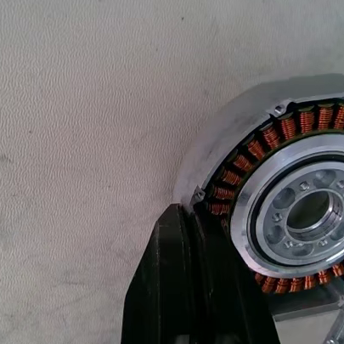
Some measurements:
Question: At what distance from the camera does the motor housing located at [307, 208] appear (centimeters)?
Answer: 11.2 centimeters.

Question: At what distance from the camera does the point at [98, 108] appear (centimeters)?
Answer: 12.7 centimeters.

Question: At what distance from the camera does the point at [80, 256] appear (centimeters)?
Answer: 14.0 centimeters.

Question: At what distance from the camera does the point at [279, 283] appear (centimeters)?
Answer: 12.1 centimeters.

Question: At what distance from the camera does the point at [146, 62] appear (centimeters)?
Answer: 12.8 centimeters.

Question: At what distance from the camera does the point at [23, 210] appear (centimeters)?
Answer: 12.8 centimeters.

